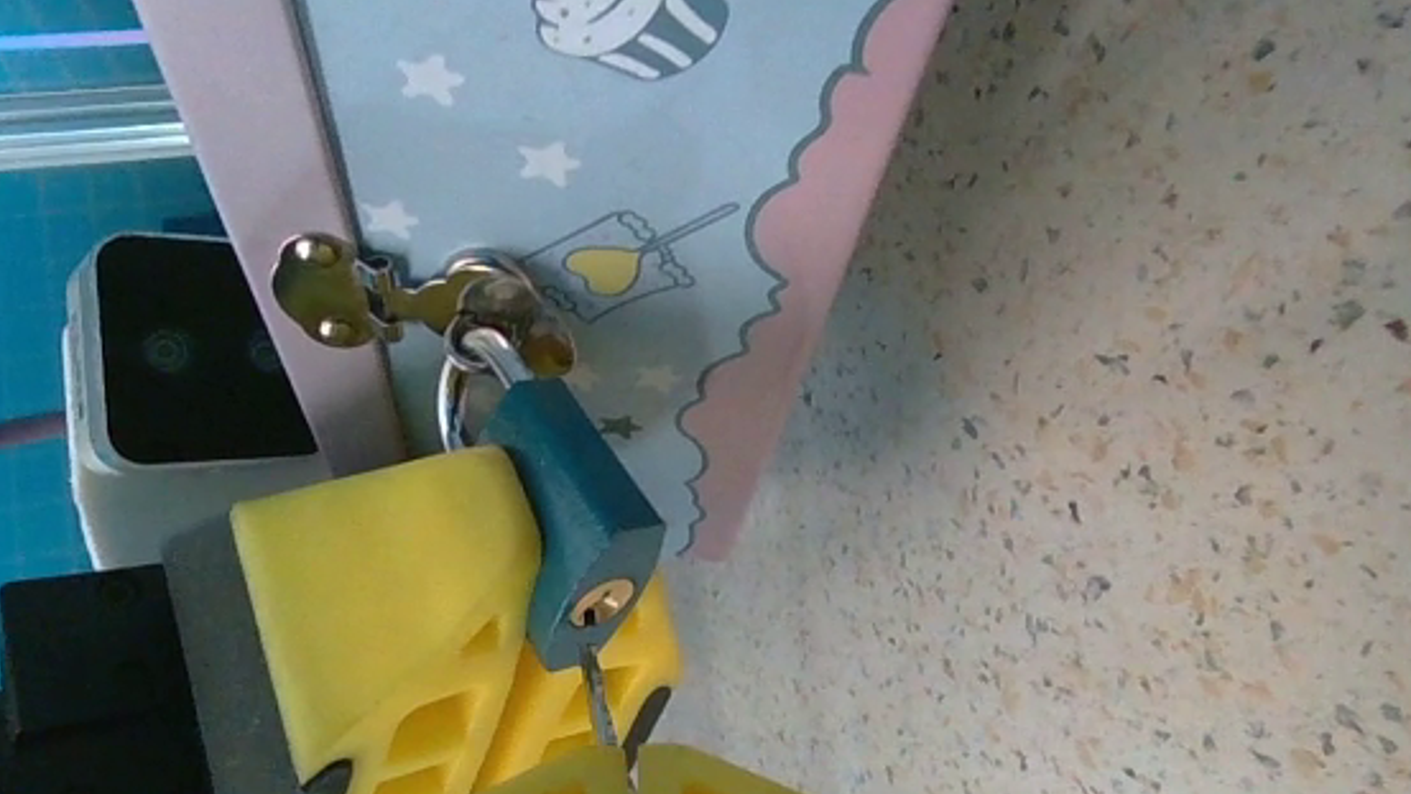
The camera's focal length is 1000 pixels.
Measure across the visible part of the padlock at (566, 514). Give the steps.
Physical size ≈ 3.9 cm
Edges: (488, 327), (615, 628)
Apparent size = √((615 − 488)² + (628 − 327)²) = 327 px
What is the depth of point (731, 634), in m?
0.340
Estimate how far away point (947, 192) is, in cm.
17.8
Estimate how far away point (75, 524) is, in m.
0.717
